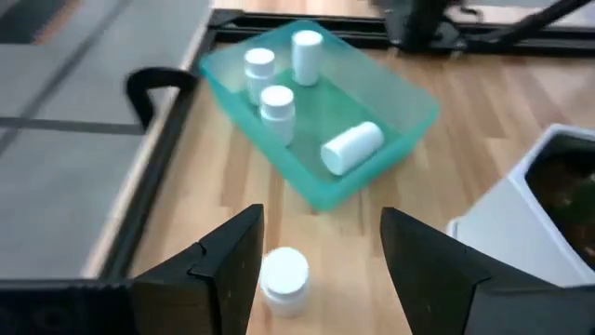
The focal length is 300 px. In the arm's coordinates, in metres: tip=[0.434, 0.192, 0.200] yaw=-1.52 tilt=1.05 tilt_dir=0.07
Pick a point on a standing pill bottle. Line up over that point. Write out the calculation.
Standing pill bottle: pixel (283, 275)
Spot straight below the gripper: below the picture
Offset right in the picture ≈ -0.027 m
Offset up in the picture ≈ 0.029 m
Picture right, in the arm's axes = (cos(yaw), sin(yaw)) = (cos(-1.52), sin(-1.52)) = (0.051, -0.999)
Picture up, in the arm's axes = (-sin(yaw), cos(yaw)) = (0.999, 0.051)
Move = offset right × picture right + offset up × picture up = -0.027 × (0.051, -0.999) + 0.029 × (0.999, 0.051) = (0.028, 0.028) m
Target = tip + move = (0.434, 0.192) + (0.028, 0.028) = (0.462, 0.220) m
Distance to move = √(0.028² + 0.028²) = 0.040 m
Already lined up (within 0.02 m)? 0.040 ≥ 0.02, so no
